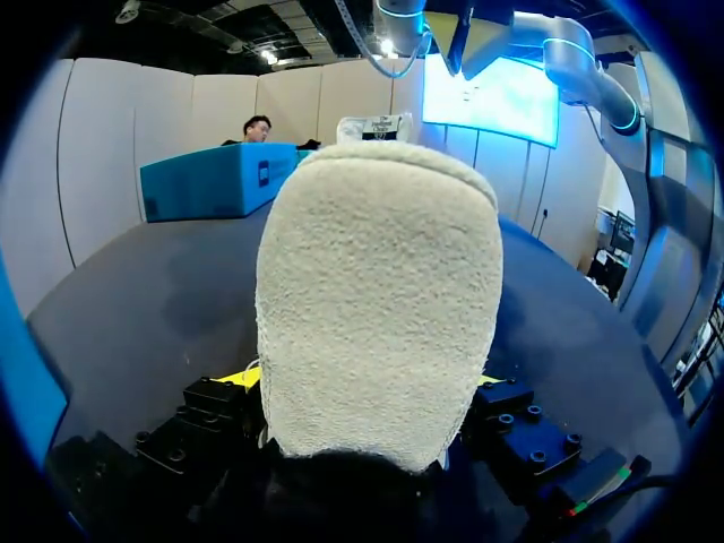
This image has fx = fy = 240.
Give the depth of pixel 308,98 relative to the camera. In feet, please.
Maybe 6.5 ft.
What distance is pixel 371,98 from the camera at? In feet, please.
I'd estimate 6.0 ft.
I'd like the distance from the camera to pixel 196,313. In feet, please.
About 0.6 ft.
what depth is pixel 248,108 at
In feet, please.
Roughly 6.6 ft from the viewpoint.
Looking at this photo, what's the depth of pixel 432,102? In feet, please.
I'd say 4.8 ft.
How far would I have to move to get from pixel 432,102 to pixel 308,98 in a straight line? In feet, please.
Estimated: 4.4 ft.
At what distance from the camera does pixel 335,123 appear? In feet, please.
Depth: 6.7 ft.
